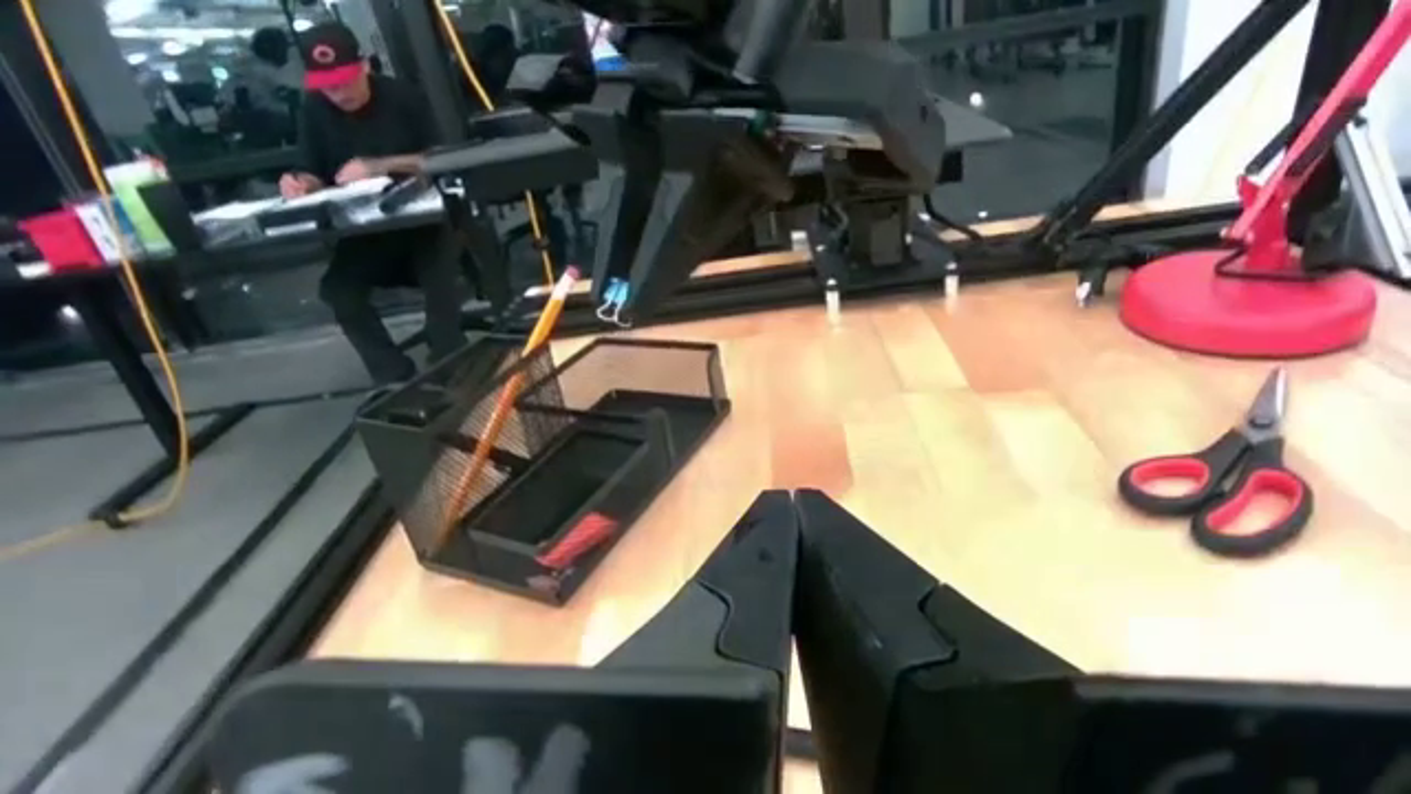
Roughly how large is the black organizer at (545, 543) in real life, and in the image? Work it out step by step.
Actual size ≈ 22.4 cm
Edges: (407, 540), (718, 350)
Size in pixels = √((718 − 407)² + (540 − 350)²) = 364 px
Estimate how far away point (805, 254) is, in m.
0.798
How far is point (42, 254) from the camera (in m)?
1.868
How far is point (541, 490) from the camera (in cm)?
40.7
